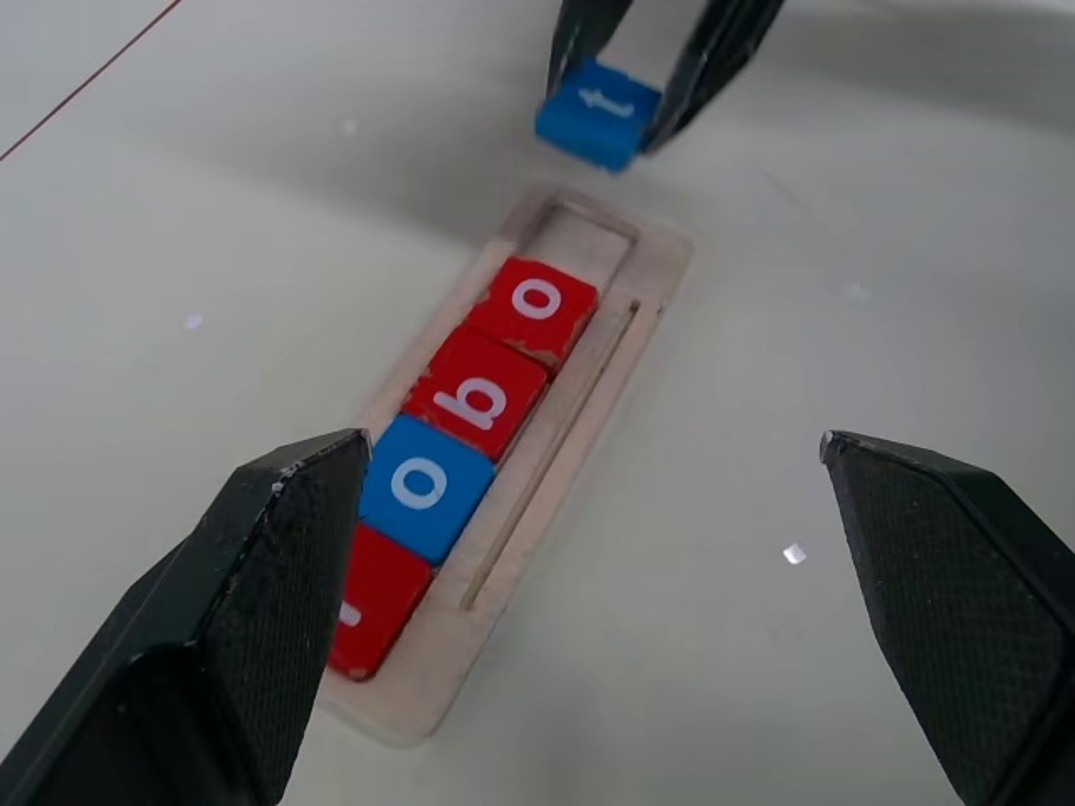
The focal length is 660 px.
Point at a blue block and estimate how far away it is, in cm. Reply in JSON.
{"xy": [424, 487], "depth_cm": 17.5}
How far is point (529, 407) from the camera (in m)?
0.188
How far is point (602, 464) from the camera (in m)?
0.185
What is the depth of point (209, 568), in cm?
6.2
